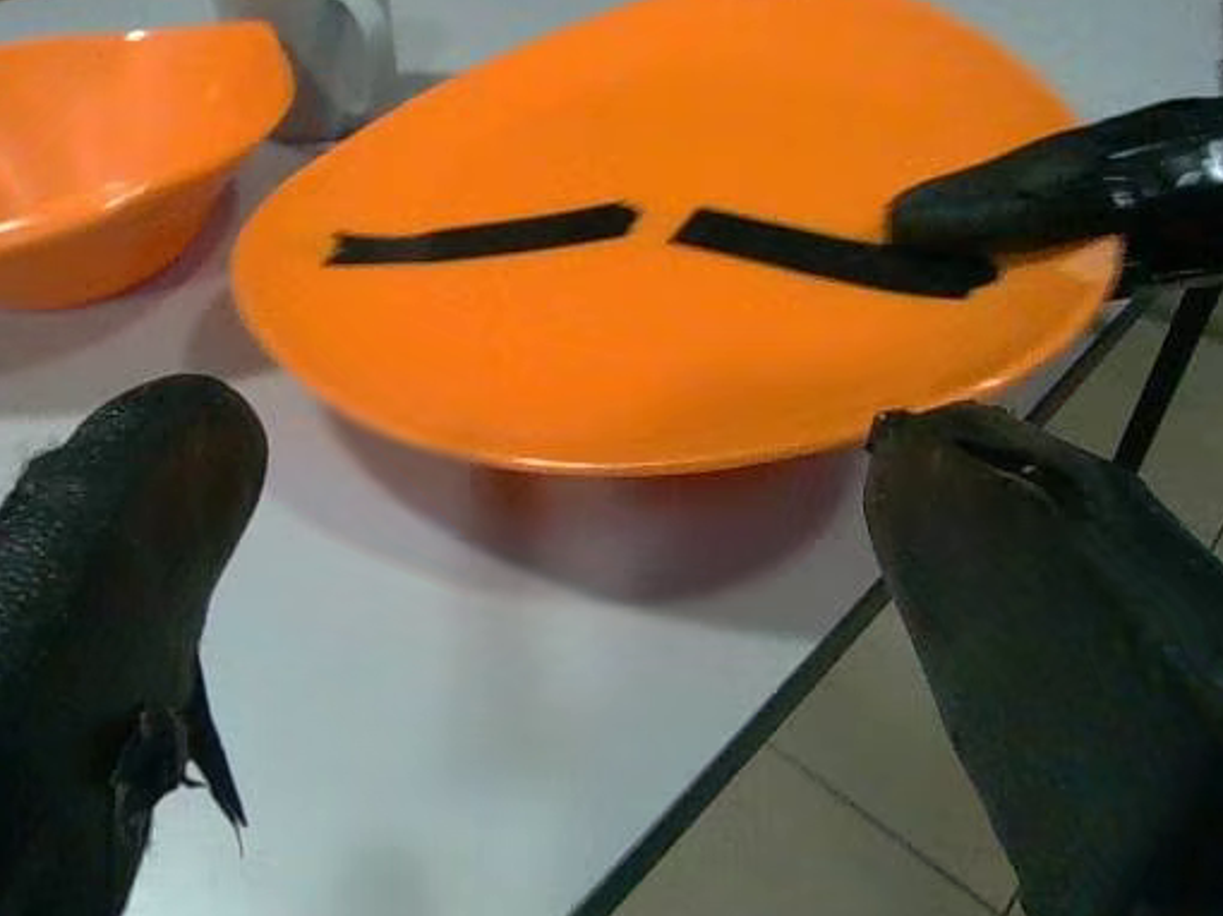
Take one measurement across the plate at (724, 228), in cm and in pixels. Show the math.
Real span ≈ 20.4 cm
Edge pixels: (295, 374), (1065, 113)
Span in pixels = √((1065 - 295)² + (374 - 113)²) = 813 px
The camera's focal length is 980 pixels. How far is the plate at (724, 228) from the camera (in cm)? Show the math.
Depth = focal length · real span / span in pixels = 980 · 20.4 / 813 = 24.6 cm
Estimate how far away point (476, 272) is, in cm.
27.9
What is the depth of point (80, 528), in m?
0.07
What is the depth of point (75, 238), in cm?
27.6
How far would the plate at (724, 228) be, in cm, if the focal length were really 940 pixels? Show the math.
Depth = focal length · real span / span in pixels = 940 · 20.4 / 813 = 23.6 cm
